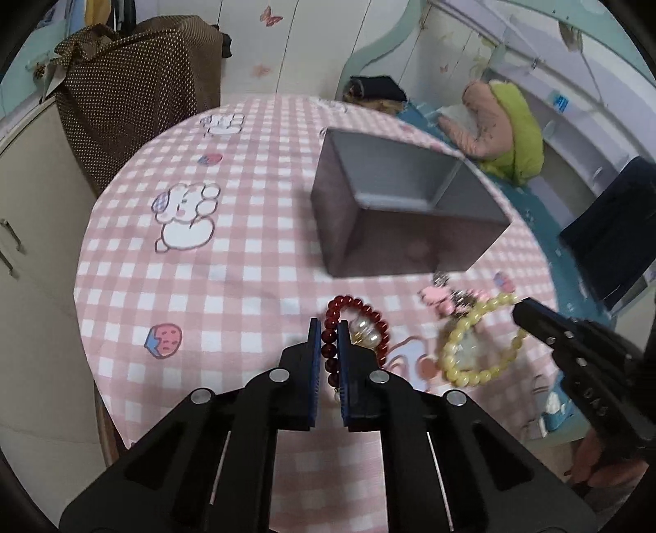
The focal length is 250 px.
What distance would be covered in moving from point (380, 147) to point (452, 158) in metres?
0.082

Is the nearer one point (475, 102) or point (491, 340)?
point (491, 340)

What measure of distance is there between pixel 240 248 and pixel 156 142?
0.705ft

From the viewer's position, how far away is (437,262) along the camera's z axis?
18.8 centimetres

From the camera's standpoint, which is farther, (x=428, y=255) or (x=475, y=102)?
(x=475, y=102)

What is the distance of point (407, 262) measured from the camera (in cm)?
17.9

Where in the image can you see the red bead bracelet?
(379, 324)

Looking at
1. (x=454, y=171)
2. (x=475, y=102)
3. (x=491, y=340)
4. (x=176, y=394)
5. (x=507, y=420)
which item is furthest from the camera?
(x=475, y=102)

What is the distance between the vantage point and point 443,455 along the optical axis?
50 millimetres

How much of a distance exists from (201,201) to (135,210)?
0.066 meters

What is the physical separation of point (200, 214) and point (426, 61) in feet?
6.061

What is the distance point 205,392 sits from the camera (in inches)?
2.60

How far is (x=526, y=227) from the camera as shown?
314mm

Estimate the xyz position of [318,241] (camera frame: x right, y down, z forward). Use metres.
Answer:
(-0.008, -0.017, 0.195)

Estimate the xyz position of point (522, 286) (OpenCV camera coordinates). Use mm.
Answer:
(223, 26, 226)

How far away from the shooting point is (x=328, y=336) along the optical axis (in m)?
0.119

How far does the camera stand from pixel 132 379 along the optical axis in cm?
10.2

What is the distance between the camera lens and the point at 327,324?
0.412ft
